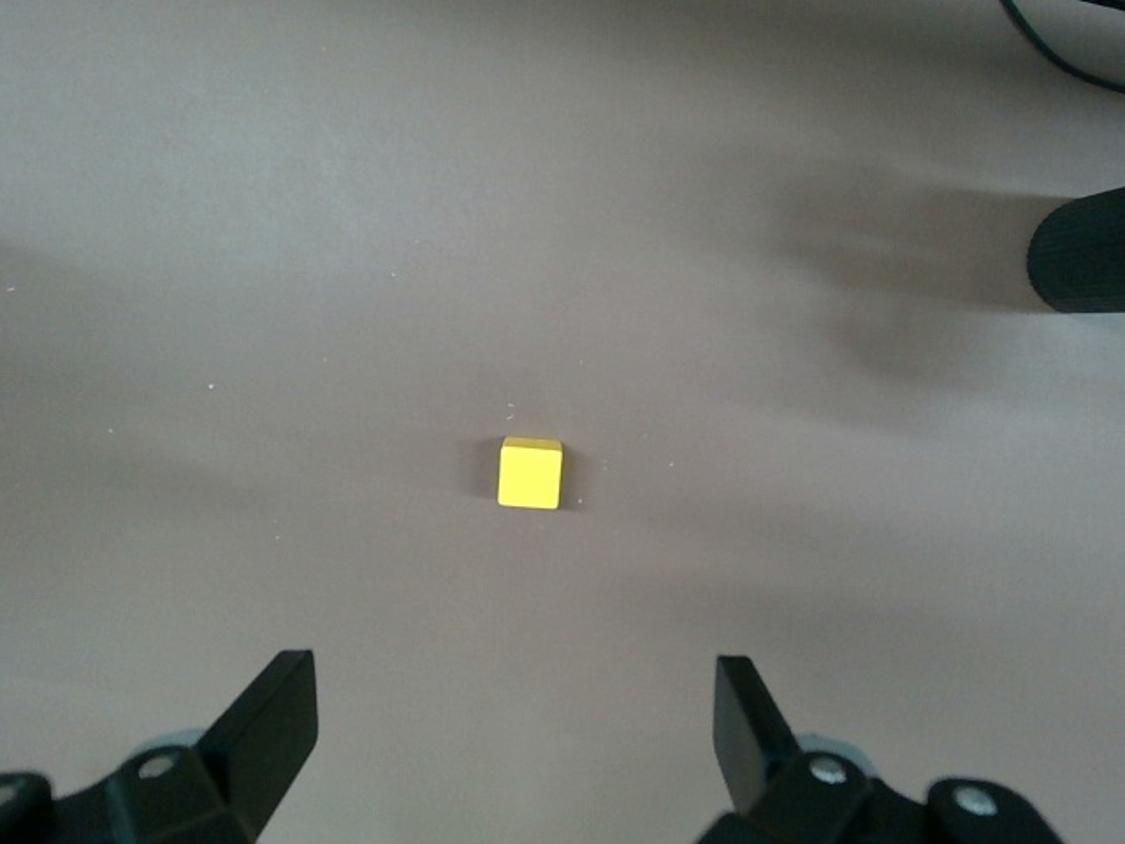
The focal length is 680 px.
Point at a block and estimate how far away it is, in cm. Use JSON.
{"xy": [531, 473], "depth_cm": 56.0}
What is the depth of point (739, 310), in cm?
58.8
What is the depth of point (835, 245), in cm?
57.8
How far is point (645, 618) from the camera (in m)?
0.632
